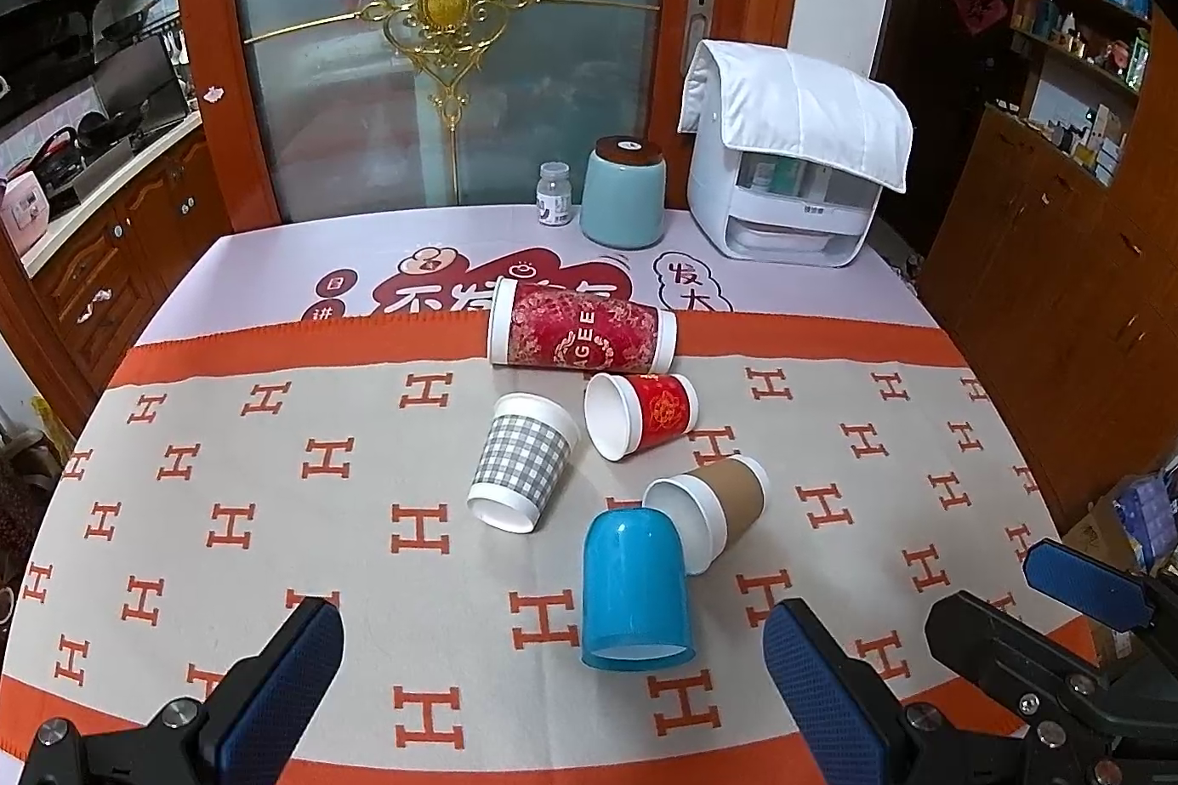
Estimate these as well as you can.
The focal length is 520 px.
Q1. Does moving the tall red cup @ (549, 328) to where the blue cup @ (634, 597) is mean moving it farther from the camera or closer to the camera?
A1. closer

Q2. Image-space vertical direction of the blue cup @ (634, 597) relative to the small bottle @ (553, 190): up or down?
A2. down

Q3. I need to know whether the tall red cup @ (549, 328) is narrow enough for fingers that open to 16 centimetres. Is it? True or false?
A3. true

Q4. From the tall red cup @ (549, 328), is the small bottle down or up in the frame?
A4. up

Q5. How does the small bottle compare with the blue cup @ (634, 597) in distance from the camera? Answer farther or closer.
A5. farther

